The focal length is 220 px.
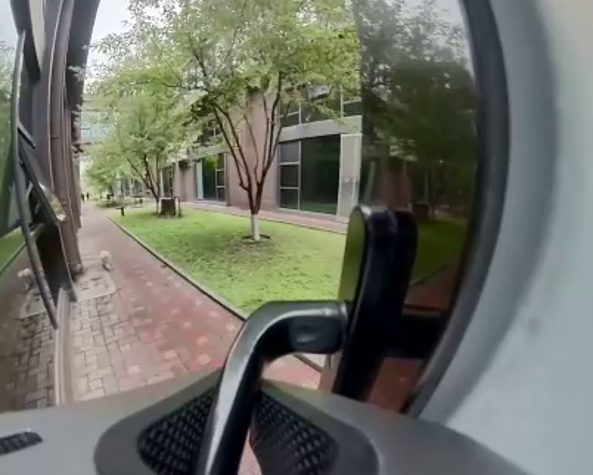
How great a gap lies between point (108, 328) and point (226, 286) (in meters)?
1.344

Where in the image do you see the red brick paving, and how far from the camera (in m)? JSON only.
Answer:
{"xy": [133, 311], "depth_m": 1.721}

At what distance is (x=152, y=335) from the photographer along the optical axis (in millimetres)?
1483

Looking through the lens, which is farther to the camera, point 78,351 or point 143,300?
point 143,300

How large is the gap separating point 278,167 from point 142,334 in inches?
287.18

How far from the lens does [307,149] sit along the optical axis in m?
7.136

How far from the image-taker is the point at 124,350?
4.073 ft

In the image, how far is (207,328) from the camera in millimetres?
1705

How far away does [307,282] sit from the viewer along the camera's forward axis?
2.683m

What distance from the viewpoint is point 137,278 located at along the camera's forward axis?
7.962 feet

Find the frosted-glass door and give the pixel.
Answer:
(561, 326)

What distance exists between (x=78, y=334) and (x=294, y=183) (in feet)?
23.763

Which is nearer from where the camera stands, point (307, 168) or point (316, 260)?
point (316, 260)

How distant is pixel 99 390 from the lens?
0.845m

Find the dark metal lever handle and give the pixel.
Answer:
(273, 326)

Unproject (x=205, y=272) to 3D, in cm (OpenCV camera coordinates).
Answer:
(-120.7, 46.3, 276.4)

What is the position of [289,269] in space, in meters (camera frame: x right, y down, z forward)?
(-0.084, 0.435, 3.050)

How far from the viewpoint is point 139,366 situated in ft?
3.753

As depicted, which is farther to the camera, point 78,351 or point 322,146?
point 322,146

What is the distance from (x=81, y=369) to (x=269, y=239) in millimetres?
3721
